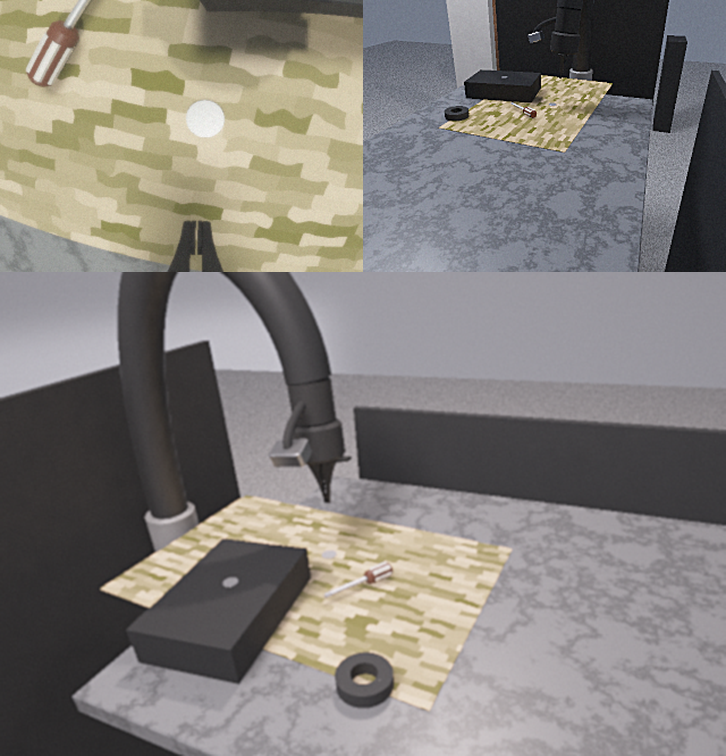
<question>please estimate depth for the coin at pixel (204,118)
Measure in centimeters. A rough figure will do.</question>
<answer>19</answer>
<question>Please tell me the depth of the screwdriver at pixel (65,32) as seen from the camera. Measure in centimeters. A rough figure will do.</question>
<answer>17</answer>
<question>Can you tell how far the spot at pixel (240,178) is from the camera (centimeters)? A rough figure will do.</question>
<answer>20</answer>
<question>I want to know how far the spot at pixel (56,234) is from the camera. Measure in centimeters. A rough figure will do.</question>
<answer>24</answer>
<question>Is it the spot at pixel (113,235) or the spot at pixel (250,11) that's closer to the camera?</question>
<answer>spot at pixel (250,11)</answer>
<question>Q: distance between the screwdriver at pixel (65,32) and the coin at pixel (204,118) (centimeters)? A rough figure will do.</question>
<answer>10</answer>
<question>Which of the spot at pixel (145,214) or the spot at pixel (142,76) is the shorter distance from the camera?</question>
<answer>spot at pixel (142,76)</answer>
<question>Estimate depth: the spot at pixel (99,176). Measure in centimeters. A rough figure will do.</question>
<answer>22</answer>
